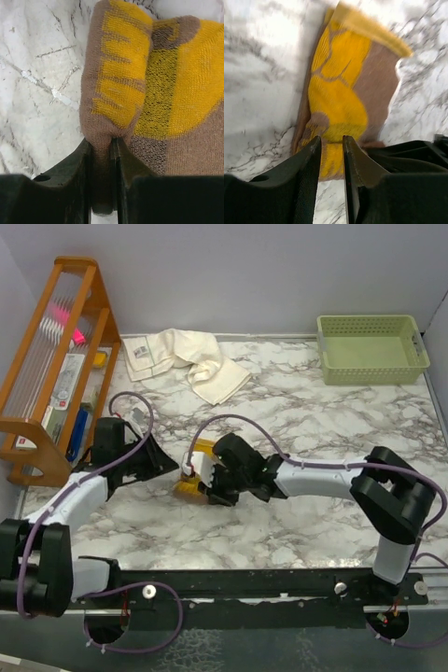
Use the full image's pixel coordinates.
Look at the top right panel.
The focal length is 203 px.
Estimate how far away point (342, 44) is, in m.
0.201
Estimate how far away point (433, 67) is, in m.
0.377
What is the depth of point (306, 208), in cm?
8.7
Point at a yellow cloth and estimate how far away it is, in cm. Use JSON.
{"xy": [342, 93], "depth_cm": 21.7}
